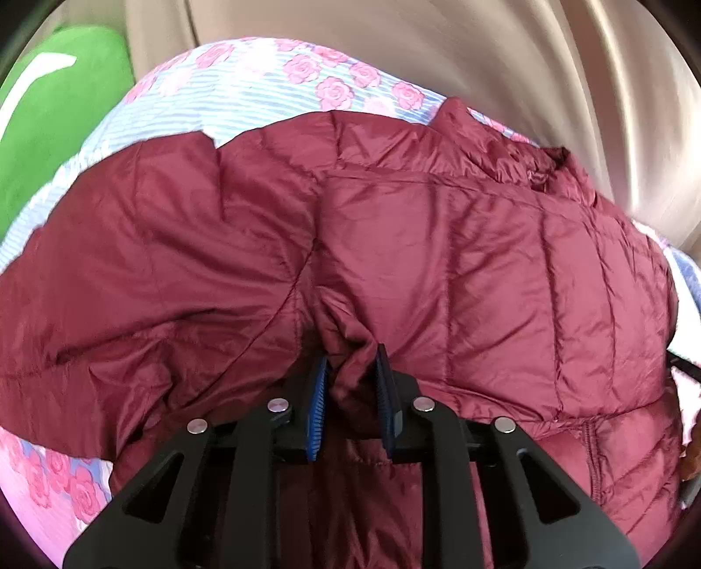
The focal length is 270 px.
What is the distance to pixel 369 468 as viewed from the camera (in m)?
0.096

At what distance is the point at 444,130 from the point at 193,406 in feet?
0.821

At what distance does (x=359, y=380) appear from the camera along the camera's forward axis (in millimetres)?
108

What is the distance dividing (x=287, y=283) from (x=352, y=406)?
0.065 m

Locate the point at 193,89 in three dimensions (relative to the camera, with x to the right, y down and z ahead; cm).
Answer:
(-13.2, -16.7, 15.6)

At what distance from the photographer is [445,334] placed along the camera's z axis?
12.3cm

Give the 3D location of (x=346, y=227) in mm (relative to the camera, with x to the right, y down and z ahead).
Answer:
(-1, -28, 129)

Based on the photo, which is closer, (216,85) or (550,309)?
(550,309)

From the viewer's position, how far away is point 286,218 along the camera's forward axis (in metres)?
0.135

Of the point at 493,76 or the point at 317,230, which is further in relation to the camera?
the point at 493,76

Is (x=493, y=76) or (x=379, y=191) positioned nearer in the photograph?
(x=379, y=191)

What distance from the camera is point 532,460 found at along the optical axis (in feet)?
0.161

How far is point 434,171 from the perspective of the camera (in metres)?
0.161

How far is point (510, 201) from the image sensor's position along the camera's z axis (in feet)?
0.467

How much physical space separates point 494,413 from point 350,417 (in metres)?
0.075

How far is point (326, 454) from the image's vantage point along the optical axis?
0.098 meters
